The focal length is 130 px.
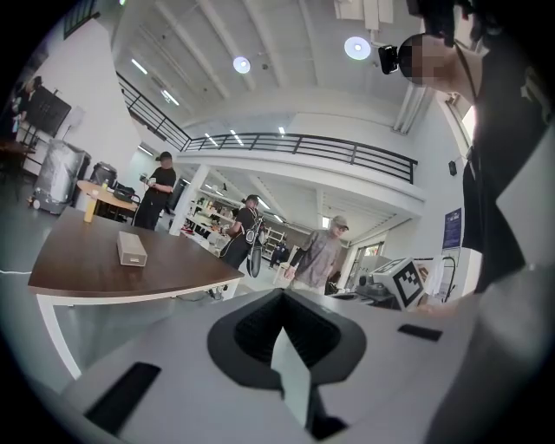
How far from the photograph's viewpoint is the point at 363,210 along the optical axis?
299.3cm

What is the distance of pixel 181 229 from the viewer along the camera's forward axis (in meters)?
3.159

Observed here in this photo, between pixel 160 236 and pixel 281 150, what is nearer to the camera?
pixel 160 236

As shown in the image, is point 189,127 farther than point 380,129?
Yes

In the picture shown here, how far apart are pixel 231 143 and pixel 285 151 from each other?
1.953 meters

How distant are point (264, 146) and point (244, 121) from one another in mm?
3291

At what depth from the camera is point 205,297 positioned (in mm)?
1550

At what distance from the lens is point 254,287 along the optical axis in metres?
3.418

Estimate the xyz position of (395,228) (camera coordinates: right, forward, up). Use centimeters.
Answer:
(262.9, 240.5, -11.1)

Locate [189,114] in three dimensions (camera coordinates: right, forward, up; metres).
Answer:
(-4.859, 5.021, 5.927)

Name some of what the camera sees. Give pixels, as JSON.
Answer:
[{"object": "box", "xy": [132, 247]}]

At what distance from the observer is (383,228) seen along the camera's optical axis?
2.890 metres

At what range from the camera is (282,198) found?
468.1 centimetres

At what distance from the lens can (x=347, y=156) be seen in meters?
2.386

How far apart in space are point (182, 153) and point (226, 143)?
2.046 meters

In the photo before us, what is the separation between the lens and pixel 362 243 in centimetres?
502.6

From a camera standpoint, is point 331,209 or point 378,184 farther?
point 331,209

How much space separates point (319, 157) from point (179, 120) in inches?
342.42
